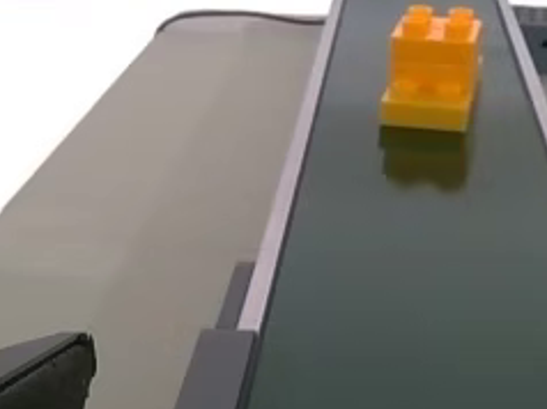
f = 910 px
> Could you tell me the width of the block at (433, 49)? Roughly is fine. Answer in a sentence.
The block at (433, 49) measures 3 cm across.
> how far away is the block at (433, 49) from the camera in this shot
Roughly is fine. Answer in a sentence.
The z-distance from the camera to the block at (433, 49) is 32 cm.
